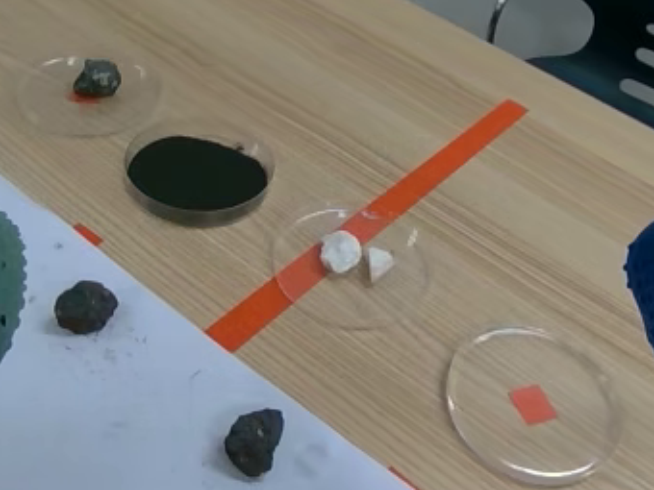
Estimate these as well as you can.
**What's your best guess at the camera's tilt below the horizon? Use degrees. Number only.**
46

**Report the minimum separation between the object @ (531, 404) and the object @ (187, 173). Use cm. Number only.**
18.4

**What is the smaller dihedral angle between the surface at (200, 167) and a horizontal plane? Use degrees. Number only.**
1

